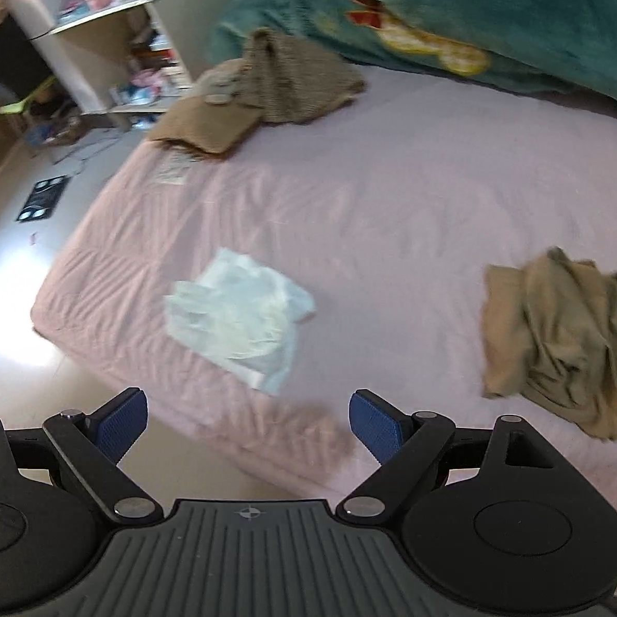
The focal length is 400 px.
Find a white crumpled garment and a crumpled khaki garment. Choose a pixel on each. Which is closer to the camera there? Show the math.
White crumpled garment: at (240, 316), depth: about 46.7 cm
Crumpled khaki garment: at (559, 341), depth: about 35.5 cm
Comparison: 35.5 < 46.7
Closer to the camera: crumpled khaki garment
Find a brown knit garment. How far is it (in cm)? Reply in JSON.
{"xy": [286, 77], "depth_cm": 60.9}
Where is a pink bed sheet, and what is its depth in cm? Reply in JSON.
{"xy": [386, 185], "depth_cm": 55.3}
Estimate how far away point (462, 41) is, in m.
0.53
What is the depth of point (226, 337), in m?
0.46
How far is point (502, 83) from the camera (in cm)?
56.6
